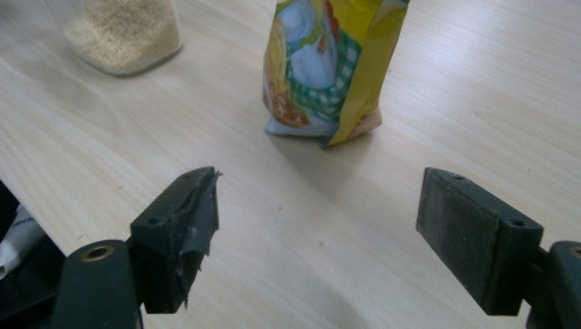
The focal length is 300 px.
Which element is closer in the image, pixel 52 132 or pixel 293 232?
pixel 293 232

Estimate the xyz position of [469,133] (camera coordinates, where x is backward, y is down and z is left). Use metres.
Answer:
(-0.214, -0.022, -0.130)

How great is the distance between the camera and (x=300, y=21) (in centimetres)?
15.7

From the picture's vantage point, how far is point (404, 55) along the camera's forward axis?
0.268m

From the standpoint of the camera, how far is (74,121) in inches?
7.73

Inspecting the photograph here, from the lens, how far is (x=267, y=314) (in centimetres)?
13.5

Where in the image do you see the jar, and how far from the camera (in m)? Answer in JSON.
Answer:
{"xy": [125, 33], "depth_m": 0.216}

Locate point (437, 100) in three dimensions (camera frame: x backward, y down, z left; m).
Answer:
(-0.234, -0.050, -0.117)

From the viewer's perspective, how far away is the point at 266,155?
0.189 meters

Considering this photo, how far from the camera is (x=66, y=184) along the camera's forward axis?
0.168 m

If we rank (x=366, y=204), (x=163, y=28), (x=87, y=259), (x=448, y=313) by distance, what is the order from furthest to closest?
(x=163, y=28) > (x=366, y=204) > (x=448, y=313) > (x=87, y=259)

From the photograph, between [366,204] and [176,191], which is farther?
[366,204]

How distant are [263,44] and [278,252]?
189 millimetres

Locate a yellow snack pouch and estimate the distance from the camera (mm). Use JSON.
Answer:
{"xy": [329, 70], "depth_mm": 138}

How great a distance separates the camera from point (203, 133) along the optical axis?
19.7 cm

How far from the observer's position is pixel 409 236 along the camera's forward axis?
162 mm

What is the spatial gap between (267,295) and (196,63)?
187 mm

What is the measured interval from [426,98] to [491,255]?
0.191m

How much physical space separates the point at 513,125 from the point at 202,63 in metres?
0.246
